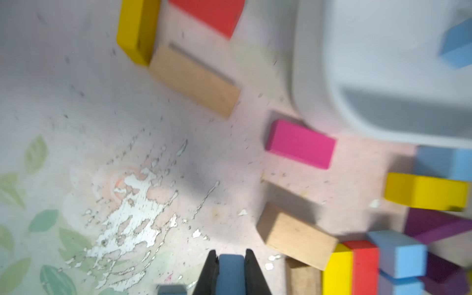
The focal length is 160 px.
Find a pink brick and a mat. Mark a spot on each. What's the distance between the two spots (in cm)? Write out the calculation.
Pink brick: at (300, 144), depth ≈ 14.7 cm
Mat: at (76, 102), depth ≈ 13.5 cm
Offset in the image plane ≈ 19.1 cm
Depth offset = 14.7 - 13.5 = 1.2 cm
Distance = √(offset in the image plane² + depth offset²) = √(19.1² + 1.2²) = 19.1 cm
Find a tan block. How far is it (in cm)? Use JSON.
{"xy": [296, 240], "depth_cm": 14.0}
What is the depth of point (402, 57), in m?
0.168
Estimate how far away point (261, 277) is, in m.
0.064
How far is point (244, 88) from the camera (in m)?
0.152
